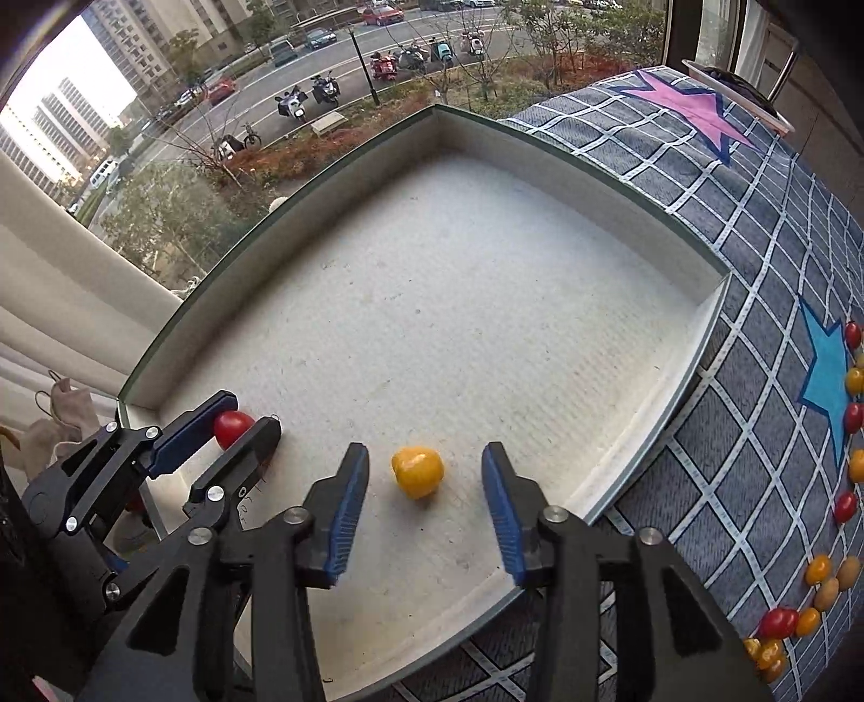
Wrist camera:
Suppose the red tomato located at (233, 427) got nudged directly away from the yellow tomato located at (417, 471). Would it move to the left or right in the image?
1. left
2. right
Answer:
1
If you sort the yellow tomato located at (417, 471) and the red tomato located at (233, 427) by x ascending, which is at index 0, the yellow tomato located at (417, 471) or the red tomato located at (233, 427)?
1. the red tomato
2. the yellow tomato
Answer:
1
